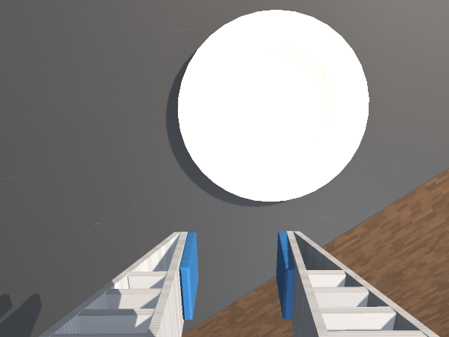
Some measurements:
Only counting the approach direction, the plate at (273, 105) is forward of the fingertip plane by 26 centimeters.
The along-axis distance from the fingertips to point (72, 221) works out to 26 centimeters.
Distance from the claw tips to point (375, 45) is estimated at 29 centimeters.
